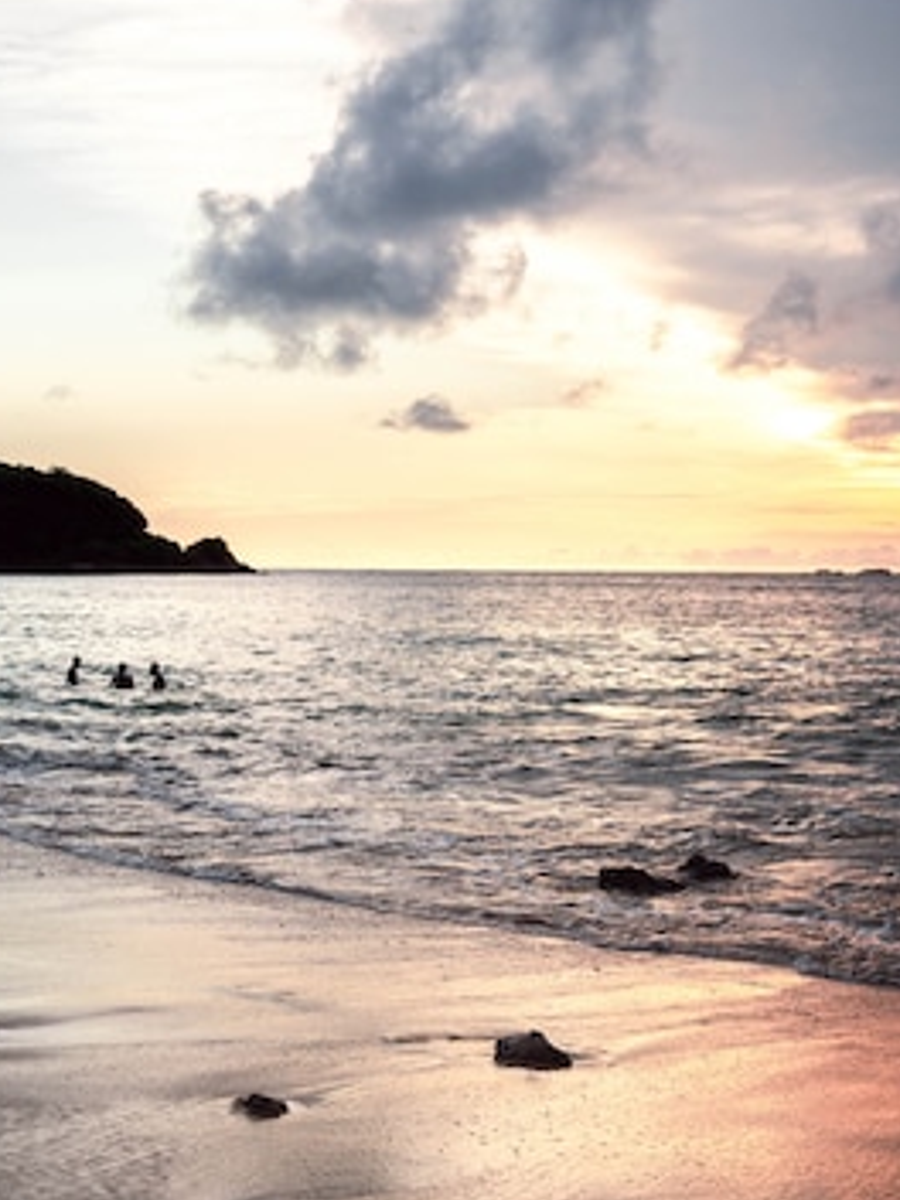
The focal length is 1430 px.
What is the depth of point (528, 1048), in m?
6.59
